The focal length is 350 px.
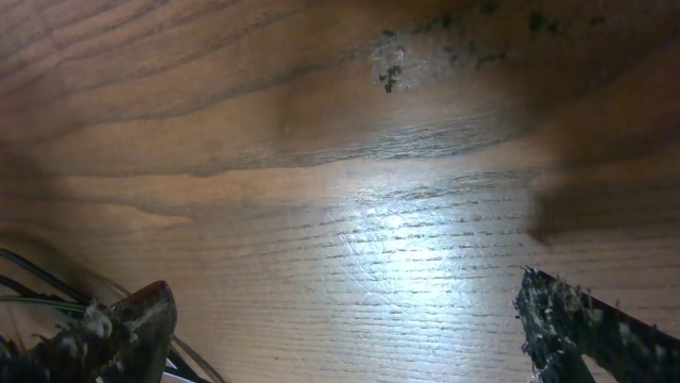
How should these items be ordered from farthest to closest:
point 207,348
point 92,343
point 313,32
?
point 207,348 → point 313,32 → point 92,343

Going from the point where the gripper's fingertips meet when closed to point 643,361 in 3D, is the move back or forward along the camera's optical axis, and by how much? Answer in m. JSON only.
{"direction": "back", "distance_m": 0.038}

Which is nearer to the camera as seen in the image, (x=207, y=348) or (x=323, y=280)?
(x=323, y=280)

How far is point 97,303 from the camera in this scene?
22.1 centimetres

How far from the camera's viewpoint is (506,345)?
0.130 m

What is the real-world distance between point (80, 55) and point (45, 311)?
0.209 m

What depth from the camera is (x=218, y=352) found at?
0.649ft

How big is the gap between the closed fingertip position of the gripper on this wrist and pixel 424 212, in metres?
0.048

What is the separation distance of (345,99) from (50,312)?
276mm

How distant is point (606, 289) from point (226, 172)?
0.141 m

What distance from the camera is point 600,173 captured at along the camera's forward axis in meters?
0.096

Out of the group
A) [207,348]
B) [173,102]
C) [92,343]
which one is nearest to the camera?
[92,343]

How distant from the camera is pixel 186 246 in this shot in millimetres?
168

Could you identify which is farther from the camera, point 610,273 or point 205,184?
point 205,184

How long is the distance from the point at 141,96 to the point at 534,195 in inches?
5.88

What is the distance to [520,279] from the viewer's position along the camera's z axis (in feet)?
0.386

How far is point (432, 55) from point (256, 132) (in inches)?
2.63

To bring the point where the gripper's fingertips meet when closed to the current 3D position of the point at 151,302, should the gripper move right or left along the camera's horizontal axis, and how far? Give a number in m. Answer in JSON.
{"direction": "left", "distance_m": 0.045}

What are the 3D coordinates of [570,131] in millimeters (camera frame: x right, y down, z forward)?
(65, -16, 95)

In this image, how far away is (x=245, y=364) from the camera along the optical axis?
194 mm

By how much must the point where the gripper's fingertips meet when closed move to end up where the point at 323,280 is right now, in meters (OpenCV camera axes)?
(-0.005, 0.004, 0.053)

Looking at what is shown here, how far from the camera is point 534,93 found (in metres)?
0.094

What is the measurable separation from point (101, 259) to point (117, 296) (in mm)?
28

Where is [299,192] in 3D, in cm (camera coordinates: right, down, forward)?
(-1.4, 0.1, 13.3)

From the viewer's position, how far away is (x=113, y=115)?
5.86 inches

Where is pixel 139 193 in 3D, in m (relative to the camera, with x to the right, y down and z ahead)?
(-0.094, 0.002, 0.164)

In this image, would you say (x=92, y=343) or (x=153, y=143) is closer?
(x=92, y=343)
